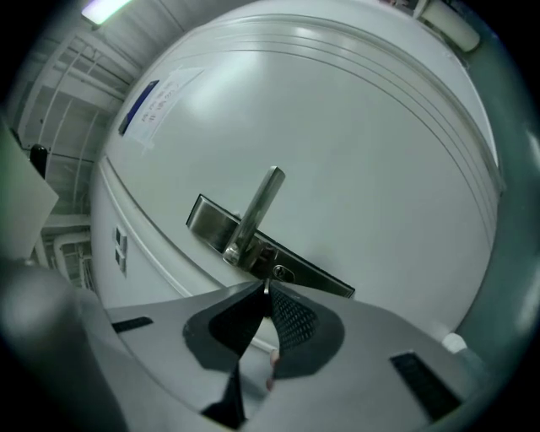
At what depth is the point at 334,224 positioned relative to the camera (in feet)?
0.613

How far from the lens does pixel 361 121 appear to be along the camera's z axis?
175 millimetres

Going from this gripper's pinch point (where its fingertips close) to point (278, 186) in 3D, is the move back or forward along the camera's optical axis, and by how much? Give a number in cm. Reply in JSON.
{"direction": "forward", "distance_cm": 3.7}

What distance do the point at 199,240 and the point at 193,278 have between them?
99mm

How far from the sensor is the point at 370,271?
0.578 ft

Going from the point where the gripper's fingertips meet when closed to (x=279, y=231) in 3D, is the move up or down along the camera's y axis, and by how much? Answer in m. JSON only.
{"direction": "up", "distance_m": 0.033}

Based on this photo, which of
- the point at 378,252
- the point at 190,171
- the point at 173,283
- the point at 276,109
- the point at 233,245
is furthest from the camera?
the point at 173,283

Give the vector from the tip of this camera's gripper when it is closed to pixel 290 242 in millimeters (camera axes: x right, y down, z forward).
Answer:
(40, -16, 90)

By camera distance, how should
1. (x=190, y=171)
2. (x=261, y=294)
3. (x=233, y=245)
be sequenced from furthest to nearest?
(x=190, y=171) > (x=233, y=245) > (x=261, y=294)

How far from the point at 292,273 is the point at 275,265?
1.16 inches

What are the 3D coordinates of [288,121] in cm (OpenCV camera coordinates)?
(3.4, -17.6, 19.7)

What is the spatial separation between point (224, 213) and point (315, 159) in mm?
175

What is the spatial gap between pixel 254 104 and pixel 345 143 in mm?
191

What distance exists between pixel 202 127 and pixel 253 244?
267 millimetres

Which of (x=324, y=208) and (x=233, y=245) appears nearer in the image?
(x=233, y=245)

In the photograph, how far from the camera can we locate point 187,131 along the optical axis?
230 millimetres

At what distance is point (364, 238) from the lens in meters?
0.179

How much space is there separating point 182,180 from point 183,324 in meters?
0.270

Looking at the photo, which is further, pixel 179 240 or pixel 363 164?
pixel 179 240

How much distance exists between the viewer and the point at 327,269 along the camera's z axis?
7.37 inches

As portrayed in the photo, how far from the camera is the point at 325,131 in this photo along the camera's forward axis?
0.187m

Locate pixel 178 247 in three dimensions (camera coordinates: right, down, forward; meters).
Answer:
(-0.193, 0.061, 0.235)

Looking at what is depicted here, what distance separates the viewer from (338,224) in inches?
7.31

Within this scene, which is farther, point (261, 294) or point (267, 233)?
point (267, 233)

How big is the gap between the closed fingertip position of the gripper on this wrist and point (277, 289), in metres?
0.022

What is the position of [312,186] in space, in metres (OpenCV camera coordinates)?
(0.068, -0.052, 0.192)

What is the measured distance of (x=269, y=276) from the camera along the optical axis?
0.635ft
